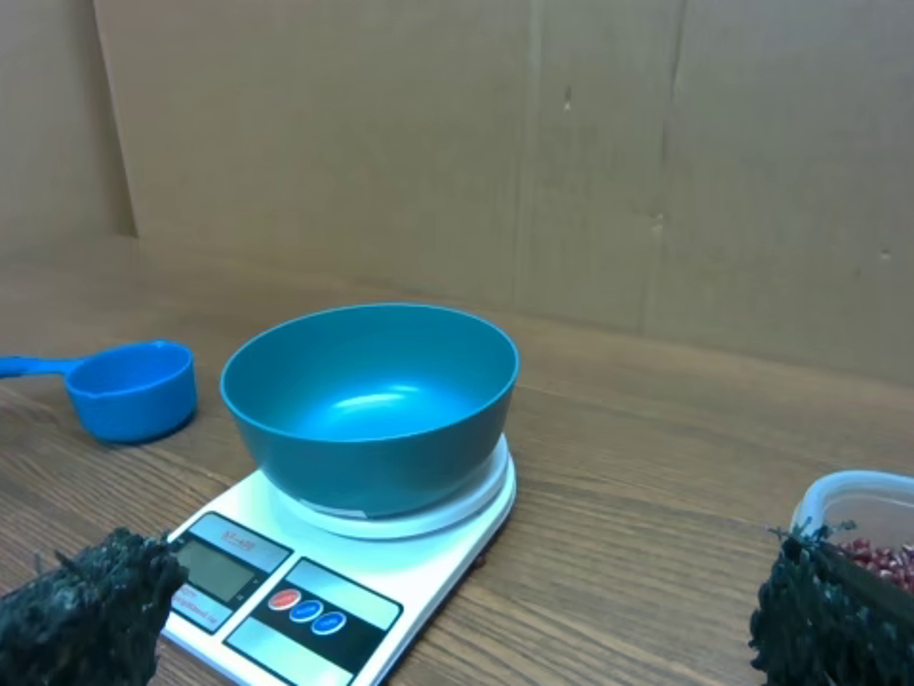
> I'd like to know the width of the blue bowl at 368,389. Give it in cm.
13.5 cm
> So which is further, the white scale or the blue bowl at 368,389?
The blue bowl
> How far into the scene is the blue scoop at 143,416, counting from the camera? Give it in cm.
44.6 cm
